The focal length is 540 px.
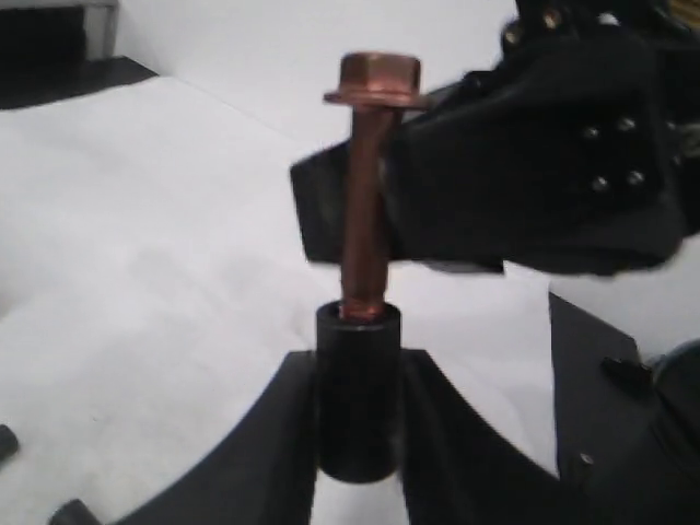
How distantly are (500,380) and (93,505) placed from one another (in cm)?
32.5

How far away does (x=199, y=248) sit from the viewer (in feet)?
1.572

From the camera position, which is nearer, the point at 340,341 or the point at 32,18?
the point at 340,341

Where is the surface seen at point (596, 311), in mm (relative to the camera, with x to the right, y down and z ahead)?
(290, 85, 642)

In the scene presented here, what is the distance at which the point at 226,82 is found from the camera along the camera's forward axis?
64.9 centimetres

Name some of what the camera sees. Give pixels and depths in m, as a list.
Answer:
- sleeve [359,394]: 0.098 m

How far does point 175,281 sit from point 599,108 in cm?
38.8

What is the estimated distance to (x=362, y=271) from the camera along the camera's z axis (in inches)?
3.97

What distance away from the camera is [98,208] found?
47.3cm

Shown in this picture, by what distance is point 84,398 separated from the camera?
0.328m

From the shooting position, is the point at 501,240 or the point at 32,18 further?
the point at 32,18

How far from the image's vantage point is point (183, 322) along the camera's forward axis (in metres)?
0.407

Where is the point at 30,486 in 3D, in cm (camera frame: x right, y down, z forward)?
(-16.2, 12.5, 27.6)

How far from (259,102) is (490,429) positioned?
1.977 ft

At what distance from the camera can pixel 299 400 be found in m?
0.092

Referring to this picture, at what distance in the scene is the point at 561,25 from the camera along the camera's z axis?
149 millimetres

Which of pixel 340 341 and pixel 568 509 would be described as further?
pixel 340 341

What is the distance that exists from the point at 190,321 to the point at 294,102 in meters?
0.311
